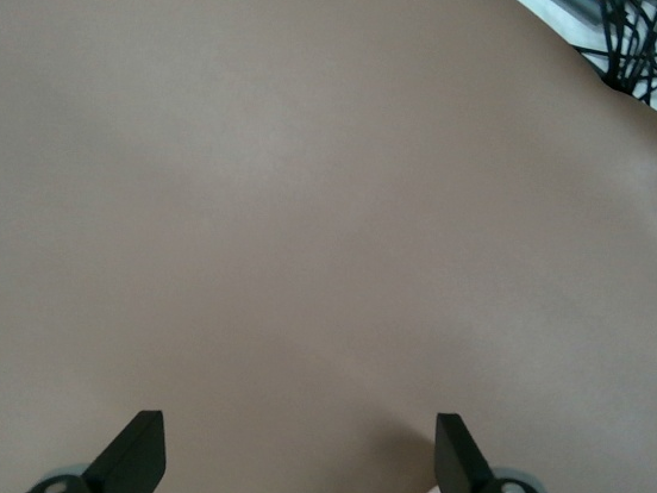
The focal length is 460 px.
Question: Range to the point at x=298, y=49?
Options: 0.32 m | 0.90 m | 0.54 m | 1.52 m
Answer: 0.54 m

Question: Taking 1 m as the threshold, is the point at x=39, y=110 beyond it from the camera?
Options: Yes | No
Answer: No

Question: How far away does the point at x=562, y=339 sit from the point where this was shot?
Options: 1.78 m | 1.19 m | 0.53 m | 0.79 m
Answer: 0.53 m

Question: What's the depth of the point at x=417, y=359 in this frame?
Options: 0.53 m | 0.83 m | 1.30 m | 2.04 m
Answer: 0.53 m

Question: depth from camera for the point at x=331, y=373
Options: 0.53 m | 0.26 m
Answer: 0.53 m

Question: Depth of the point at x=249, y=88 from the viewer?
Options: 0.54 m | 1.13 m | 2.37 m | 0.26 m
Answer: 0.54 m

